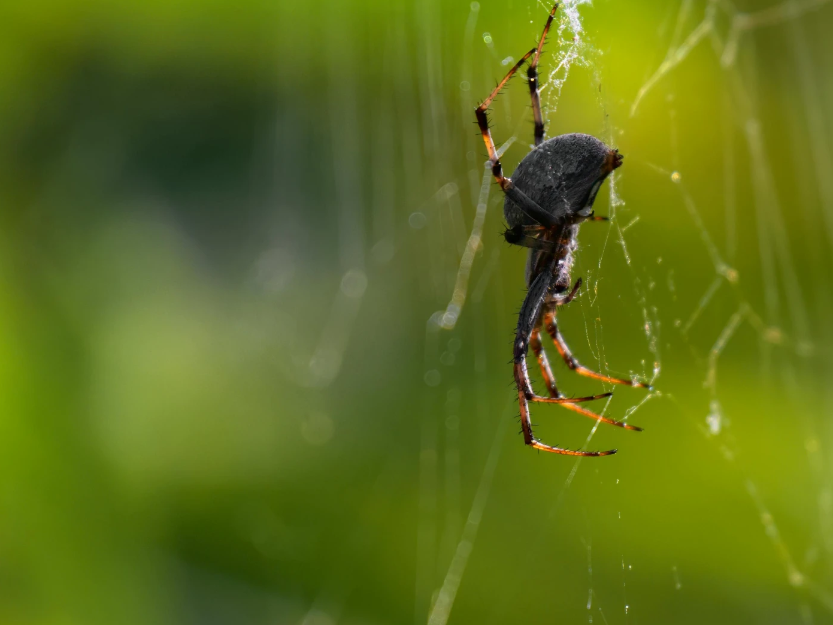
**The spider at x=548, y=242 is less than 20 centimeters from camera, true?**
yes

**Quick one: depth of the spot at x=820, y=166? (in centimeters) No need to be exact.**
8 centimeters

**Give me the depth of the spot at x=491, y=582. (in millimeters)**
87 millimeters

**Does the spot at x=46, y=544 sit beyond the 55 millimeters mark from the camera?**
yes

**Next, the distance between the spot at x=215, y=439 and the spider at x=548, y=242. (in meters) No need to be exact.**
0.03 meters

